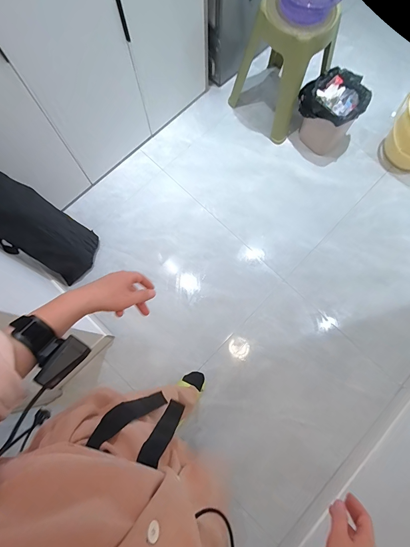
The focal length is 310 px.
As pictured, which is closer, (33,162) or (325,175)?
(33,162)

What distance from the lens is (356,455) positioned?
49.07 inches

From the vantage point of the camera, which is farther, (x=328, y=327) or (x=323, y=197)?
(x=323, y=197)

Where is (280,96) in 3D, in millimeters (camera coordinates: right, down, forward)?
(364, -838, 1504)

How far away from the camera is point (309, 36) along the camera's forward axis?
1304 mm

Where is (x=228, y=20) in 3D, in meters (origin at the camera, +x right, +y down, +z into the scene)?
(0.119, -1.236, 1.575)

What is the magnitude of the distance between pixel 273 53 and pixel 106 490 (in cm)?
216.3

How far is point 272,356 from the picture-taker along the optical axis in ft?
4.59

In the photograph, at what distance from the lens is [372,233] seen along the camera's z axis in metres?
1.50

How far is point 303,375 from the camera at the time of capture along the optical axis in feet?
4.53

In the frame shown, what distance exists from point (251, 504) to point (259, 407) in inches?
15.09

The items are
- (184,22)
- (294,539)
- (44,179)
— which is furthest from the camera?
(44,179)

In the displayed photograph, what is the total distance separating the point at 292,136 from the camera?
1695 mm

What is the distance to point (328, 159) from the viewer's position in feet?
5.47

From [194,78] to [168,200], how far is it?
65.1cm

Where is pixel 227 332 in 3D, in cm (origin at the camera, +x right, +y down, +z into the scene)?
(10.8, 27.6, 141.4)

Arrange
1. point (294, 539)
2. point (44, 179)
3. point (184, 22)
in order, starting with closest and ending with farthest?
point (294, 539)
point (184, 22)
point (44, 179)

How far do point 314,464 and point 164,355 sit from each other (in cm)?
78.5

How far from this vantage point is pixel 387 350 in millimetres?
1321

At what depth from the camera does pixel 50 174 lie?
1.59 m

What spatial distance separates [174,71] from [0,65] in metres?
0.78

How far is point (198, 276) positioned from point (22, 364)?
44.83 inches

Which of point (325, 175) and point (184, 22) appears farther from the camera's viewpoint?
point (325, 175)
